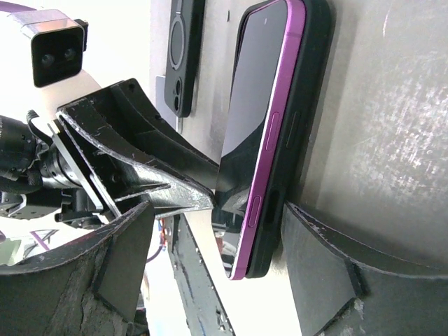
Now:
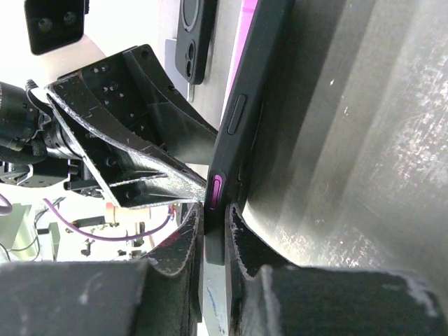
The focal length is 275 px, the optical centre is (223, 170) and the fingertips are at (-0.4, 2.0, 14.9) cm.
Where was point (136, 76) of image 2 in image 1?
[124, 108]
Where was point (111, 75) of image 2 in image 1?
[99, 108]
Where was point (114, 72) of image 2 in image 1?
[102, 105]
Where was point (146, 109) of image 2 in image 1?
[134, 138]
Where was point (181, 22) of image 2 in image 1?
[169, 61]
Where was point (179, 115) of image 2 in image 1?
[167, 142]
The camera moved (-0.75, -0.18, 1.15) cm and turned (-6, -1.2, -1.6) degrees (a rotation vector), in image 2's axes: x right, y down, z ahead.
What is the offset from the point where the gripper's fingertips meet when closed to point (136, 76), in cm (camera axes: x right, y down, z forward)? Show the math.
In image 1: (124, 108)
Lens distortion: small
With the camera's turn undone = (124, 108) rotated by (6, 1.2, 1.6) degrees = (130, 75)
Disparity in x = 130 − 136 = -6 px, too small to triangulate
Estimated depth ≈ 21.2 cm
Right of the camera = (x − centre x) × depth ÷ focal length = (136 − 223) × 21.2 ÷ 275 = -6.7 cm
Down from the camera = (y − centre y) × depth ÷ focal length = (76 − 170) × 21.2 ÷ 275 = -7.2 cm
From the fingertips = (right, down, depth) − fingertips = (-6.7, -7.2, 21.2) − (-0.4, 2.0, 14.9) = (-6.3, -9.2, 6.3) cm
Would the fingertips close on that exact spot? no
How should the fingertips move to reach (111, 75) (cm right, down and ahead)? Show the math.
In image 1: (99, 108)
Lens distortion: small
With the camera's turn undone = (99, 108) rotated by (6, 1.2, 1.6) degrees = (104, 74)
Disparity in x = 104 − 111 = -7 px, too small to triangulate
Estimated depth ≈ 20.2 cm
Right of the camera = (x − centre x) × depth ÷ focal length = (111 − 223) × 20.2 ÷ 275 = -8.2 cm
Down from the camera = (y − centre y) × depth ÷ focal length = (75 − 170) × 20.2 ÷ 275 = -7.0 cm
From the fingertips = (right, down, depth) − fingertips = (-8.2, -7.0, 20.2) − (-0.4, 2.0, 14.9) = (-7.8, -9.0, 5.3) cm
Would the fingertips close on that exact spot? no
